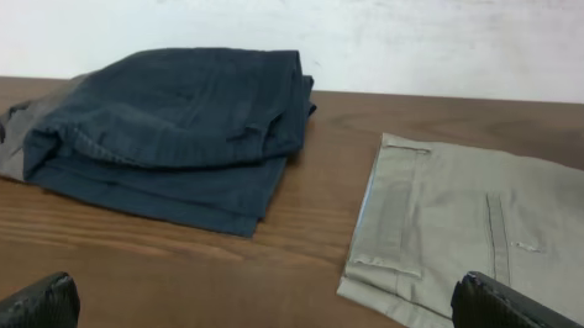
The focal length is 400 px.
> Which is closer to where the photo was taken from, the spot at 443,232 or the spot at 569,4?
spot at 443,232
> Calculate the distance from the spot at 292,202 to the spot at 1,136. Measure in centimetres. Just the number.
33.9
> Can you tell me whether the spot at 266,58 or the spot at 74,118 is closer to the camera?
spot at 74,118
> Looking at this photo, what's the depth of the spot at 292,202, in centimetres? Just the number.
38.2
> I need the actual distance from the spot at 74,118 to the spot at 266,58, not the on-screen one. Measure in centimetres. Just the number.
23.5
